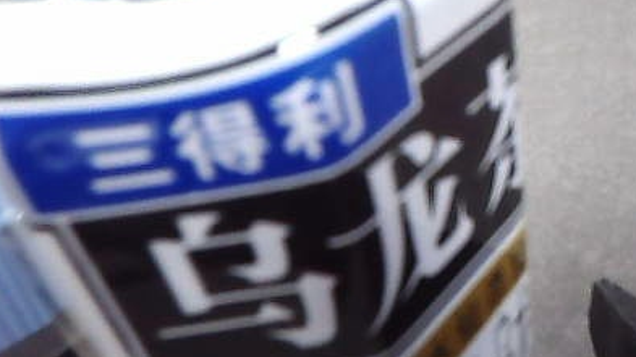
To reach the dark tea bottle, the hand has to go left.
The TCP, moving up or down in the tool frame to center on the dark tea bottle, needs to go 5.9 centimeters up.
